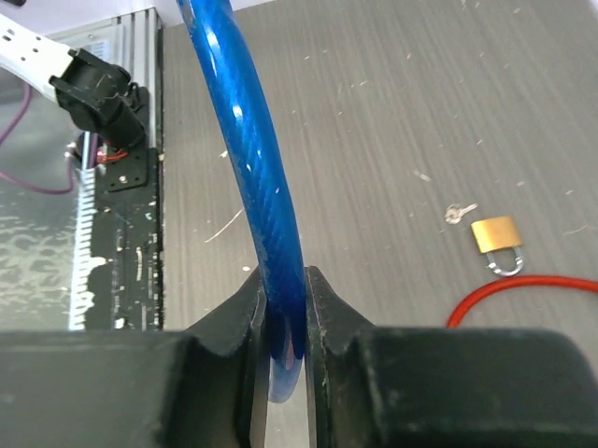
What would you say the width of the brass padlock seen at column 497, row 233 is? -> Around 5.1 cm
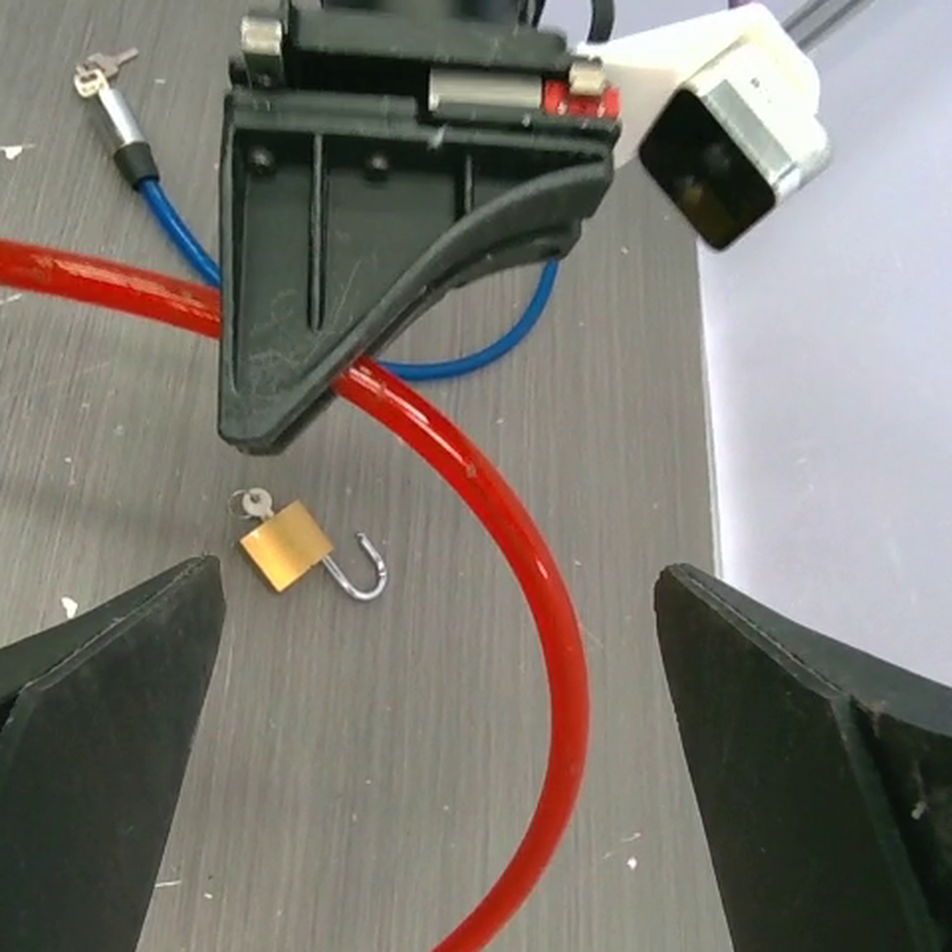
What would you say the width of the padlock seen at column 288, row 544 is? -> Around 4.4 cm
